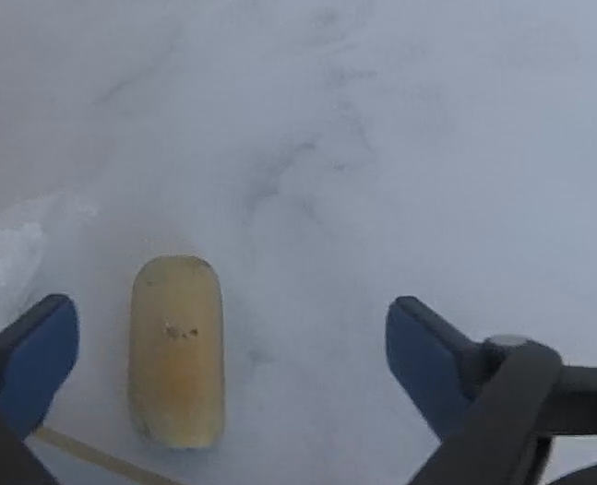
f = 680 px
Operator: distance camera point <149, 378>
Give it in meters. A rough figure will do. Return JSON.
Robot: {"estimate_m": 0.17}
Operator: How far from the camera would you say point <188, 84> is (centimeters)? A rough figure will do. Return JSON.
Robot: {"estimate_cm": 22}
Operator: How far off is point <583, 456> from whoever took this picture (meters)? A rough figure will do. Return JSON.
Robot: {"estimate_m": 0.16}
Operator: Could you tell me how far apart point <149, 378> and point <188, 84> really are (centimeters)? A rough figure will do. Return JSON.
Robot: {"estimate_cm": 10}
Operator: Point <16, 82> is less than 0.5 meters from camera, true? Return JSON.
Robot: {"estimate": true}
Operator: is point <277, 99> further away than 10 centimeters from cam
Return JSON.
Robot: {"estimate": true}
